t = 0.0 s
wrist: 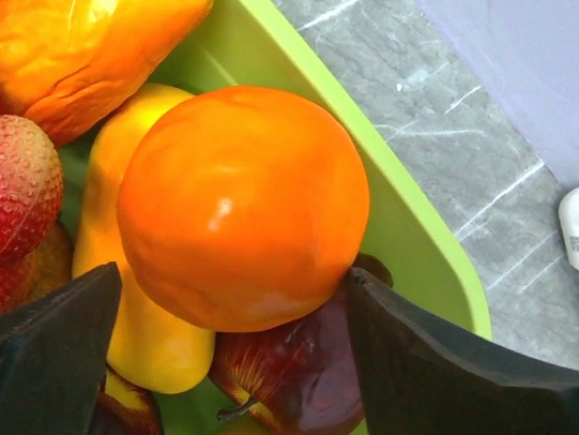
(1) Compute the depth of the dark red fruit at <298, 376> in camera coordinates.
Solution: approx. 6.7 inches
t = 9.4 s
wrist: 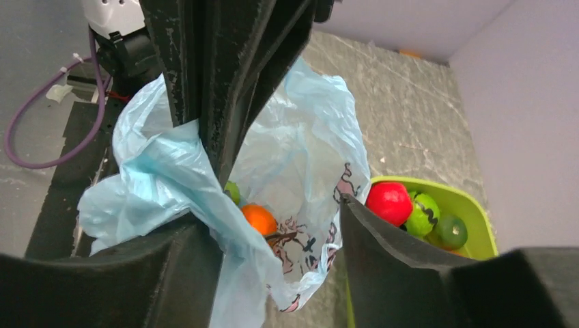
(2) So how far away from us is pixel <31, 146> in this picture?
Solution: approx. 16.9 inches
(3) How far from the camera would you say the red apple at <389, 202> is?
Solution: approx. 18.4 inches
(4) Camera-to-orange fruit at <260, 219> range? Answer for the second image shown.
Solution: approx. 15.6 inches
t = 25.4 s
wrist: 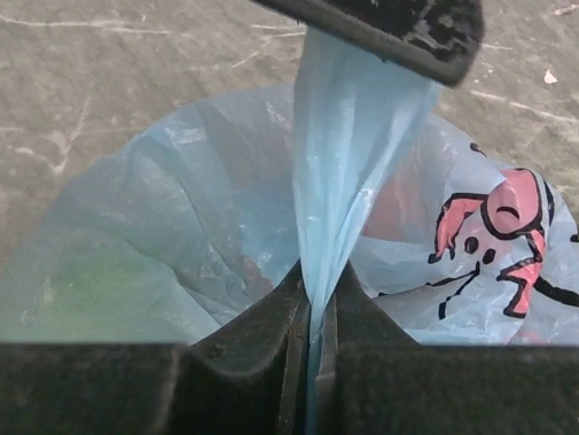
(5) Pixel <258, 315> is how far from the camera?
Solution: approx. 3.7 inches
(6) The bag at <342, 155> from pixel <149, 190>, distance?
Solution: approx. 3.5 inches
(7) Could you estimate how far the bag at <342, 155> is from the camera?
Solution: approx. 4.2 inches
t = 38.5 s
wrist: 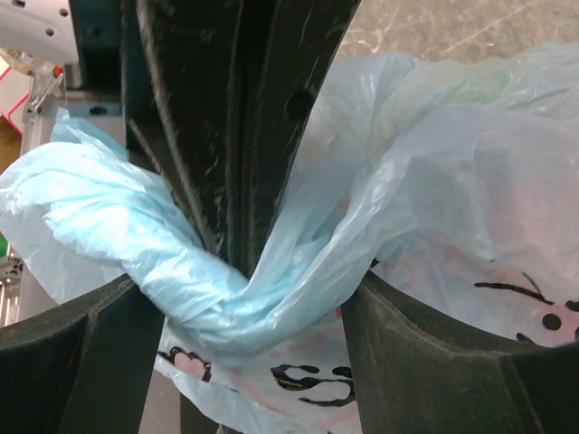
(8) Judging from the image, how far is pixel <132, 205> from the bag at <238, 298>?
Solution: approx. 1.8 inches
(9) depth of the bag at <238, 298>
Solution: approx. 4.2 inches
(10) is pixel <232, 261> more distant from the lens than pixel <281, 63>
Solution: yes
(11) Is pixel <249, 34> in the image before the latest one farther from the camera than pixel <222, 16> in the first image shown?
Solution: yes
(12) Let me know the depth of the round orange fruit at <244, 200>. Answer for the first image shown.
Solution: approx. 4.5 inches
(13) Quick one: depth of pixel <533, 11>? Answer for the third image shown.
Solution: approx. 14.1 inches
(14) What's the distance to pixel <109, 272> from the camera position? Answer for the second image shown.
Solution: approx. 2.1 inches
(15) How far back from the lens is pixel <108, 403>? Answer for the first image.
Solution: approx. 5.9 inches
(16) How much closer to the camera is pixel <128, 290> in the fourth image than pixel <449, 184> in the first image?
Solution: 7.0 inches
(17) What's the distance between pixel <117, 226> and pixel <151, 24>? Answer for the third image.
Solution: approx. 6.8 inches
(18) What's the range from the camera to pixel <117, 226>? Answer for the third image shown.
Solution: approx. 6.8 inches
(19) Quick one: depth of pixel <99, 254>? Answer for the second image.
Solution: approx. 2.9 inches
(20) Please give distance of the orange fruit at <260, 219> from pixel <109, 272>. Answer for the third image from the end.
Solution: approx. 13.7 inches
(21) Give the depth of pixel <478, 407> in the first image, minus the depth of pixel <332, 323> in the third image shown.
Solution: -1.0 inches
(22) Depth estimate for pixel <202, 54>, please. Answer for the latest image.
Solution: approx. 3.2 inches
